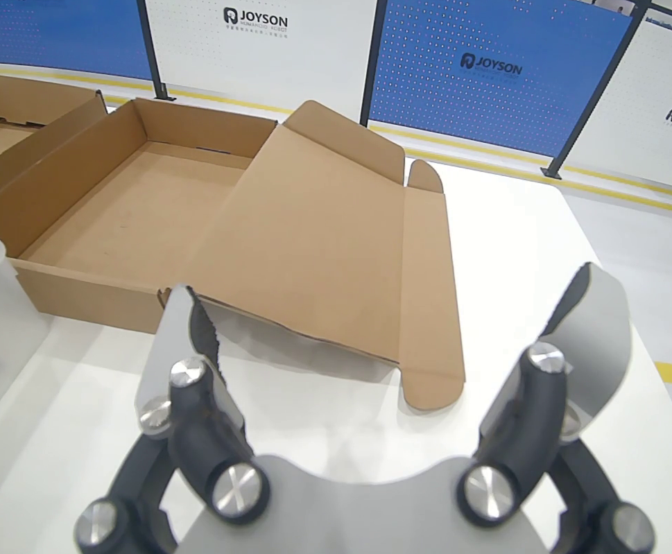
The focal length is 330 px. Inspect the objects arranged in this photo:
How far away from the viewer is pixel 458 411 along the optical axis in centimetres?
28.3

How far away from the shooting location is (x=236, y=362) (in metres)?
0.300

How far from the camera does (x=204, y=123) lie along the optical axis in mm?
493

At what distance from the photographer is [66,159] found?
15.43 inches

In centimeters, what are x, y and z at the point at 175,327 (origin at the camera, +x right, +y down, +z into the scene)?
(-4.7, 1.5, 10.1)

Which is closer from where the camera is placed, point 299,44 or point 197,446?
point 197,446

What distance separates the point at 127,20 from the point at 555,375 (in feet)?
9.874

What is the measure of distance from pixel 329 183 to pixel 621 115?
2.573 metres

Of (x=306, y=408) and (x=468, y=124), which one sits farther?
(x=468, y=124)

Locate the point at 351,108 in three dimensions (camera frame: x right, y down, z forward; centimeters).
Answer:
(11.5, -118.6, 230.0)

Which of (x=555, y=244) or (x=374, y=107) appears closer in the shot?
(x=555, y=244)

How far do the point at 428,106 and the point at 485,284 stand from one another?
2.203 m

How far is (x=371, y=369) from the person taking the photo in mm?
304

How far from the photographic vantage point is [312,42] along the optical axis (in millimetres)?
2045

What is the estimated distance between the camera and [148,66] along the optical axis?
2324 mm

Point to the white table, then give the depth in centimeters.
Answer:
(515, 249), 43.4 centimeters

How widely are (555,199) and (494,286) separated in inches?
11.00

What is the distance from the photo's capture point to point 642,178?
2165 mm
